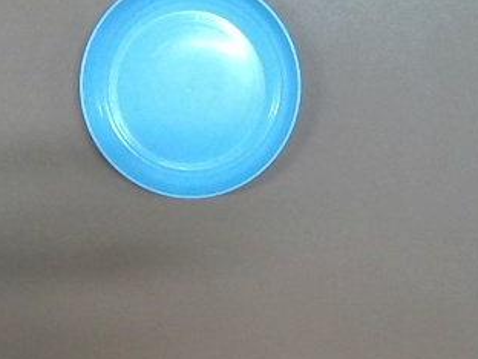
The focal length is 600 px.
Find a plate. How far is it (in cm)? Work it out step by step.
Pixel: (189, 77)
Opposite edges: (112, 7), (269, 164)
Apparent span = √((269 - 112)² + (164 - 7)²) = 222 px
Real span ≈ 19.7 cm
Depth = focal length × real span / apparent span = 600 × 19.7 / 222 = 53.2 cm
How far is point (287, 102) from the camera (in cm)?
53.4
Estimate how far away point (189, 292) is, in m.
0.60
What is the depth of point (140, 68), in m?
0.54
